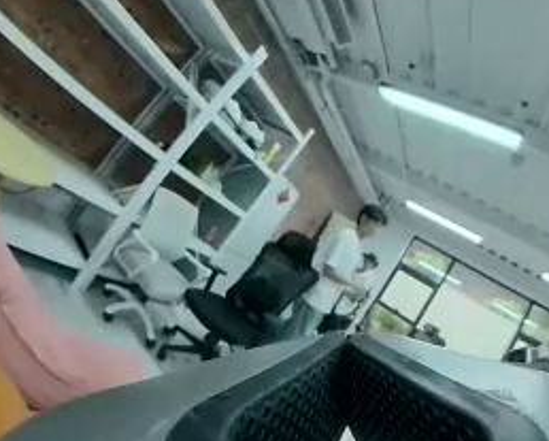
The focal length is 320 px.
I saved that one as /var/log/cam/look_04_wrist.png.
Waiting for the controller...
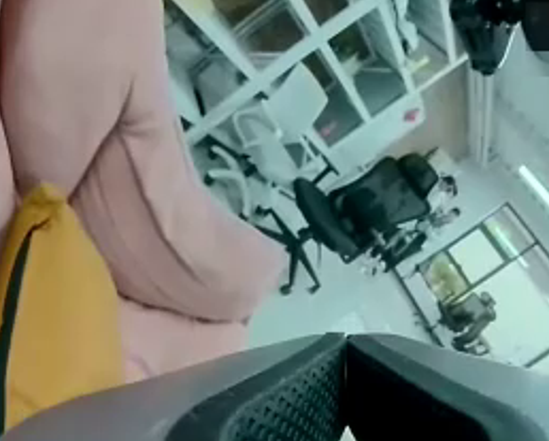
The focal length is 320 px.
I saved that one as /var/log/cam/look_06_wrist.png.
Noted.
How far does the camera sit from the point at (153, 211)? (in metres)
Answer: About 0.40 m.
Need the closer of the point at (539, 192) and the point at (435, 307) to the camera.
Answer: The closer one is the point at (539, 192).
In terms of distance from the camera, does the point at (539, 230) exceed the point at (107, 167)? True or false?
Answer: true
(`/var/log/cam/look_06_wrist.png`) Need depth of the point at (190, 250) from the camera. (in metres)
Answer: It's roughly 0.46 m from the lens.
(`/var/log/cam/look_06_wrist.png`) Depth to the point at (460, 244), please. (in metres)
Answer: I'd estimate 5.68 m.
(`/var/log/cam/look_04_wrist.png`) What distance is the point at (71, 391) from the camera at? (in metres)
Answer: Approximately 0.66 m.
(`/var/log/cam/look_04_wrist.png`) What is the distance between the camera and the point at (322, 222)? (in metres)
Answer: About 5.65 m.
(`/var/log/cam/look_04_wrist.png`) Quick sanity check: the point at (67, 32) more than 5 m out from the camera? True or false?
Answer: false
